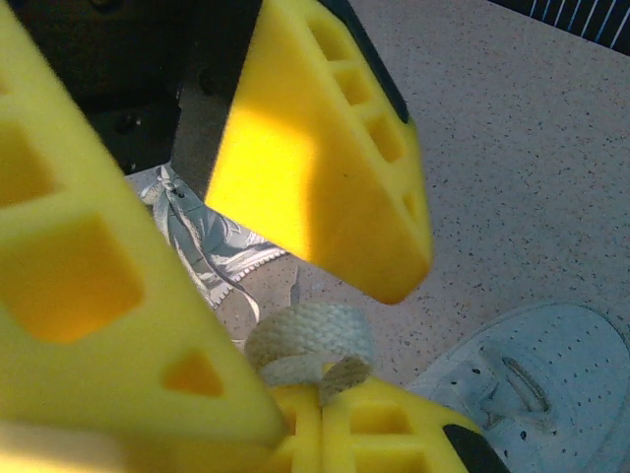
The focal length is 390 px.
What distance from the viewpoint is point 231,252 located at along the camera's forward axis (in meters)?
0.277

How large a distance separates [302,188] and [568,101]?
41.5 centimetres

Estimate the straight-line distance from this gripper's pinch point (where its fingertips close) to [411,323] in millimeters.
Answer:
198

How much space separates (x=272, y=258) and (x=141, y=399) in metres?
0.293

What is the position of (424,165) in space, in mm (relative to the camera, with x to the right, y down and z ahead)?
(103, -71, 365)

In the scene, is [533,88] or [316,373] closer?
[316,373]

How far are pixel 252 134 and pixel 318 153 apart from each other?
1.9cm

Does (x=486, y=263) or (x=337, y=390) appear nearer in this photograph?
(x=337, y=390)

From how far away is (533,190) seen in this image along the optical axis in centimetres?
32.7

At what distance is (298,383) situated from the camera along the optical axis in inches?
2.92

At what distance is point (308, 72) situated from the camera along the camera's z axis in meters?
0.071

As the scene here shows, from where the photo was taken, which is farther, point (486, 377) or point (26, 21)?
point (486, 377)

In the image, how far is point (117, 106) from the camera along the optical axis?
0.089 metres

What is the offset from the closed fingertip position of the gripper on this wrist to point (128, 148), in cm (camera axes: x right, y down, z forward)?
(-4.9, -5.8, 0.5)

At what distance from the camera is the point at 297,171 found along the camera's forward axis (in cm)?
8.2

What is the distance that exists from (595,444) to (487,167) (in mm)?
239

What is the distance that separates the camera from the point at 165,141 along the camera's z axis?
0.105 meters

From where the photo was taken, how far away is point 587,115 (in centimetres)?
36.9

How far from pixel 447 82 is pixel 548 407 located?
36.8 cm

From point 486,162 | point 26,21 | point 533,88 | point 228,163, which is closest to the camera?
point 26,21

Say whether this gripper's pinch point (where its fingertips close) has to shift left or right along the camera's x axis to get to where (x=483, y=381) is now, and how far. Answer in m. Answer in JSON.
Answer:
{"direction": "right", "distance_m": 0.075}

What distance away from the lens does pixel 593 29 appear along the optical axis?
0.433m

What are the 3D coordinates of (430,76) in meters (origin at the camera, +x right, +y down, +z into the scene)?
(0.133, -0.191, 0.445)

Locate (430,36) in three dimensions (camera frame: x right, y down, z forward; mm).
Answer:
(148, -263, 495)

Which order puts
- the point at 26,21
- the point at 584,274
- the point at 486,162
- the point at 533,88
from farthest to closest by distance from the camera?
the point at 533,88 > the point at 486,162 > the point at 584,274 > the point at 26,21

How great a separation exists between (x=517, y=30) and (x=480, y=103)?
0.156 metres

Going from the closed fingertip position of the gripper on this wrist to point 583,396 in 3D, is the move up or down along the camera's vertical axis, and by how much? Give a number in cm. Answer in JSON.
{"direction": "down", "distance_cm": 3.9}
